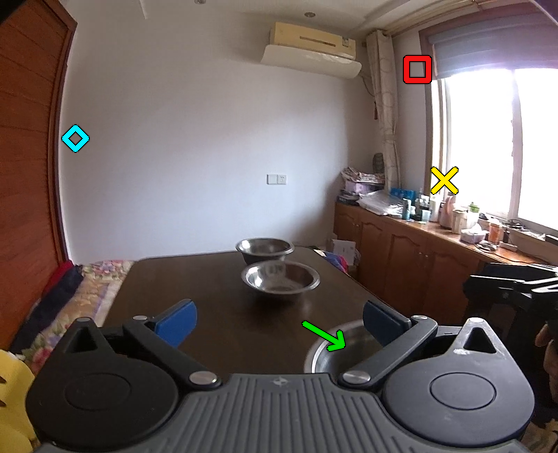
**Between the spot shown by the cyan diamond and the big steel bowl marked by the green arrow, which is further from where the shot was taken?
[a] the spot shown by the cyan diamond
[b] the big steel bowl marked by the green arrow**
a

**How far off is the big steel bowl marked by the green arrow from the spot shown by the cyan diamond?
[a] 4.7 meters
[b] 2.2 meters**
b

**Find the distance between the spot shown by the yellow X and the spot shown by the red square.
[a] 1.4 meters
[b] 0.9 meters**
b

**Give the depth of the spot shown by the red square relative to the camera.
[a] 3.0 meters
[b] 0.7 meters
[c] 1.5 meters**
c

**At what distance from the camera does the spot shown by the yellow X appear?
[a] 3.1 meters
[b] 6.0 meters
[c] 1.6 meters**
c

